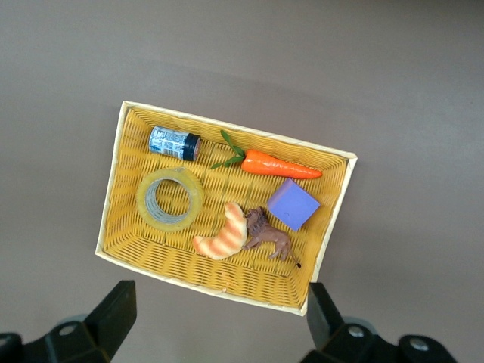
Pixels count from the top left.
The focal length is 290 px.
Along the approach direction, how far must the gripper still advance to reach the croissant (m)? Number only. 0.354
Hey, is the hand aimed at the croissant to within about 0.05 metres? no
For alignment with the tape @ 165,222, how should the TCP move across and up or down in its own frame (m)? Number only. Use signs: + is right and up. [-0.124, -0.051]
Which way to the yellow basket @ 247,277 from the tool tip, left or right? right
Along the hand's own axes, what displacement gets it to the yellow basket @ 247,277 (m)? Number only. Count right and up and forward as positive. [0.021, -0.160, 0.363]
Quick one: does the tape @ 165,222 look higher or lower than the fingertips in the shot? higher
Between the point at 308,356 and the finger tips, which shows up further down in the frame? the point at 308,356
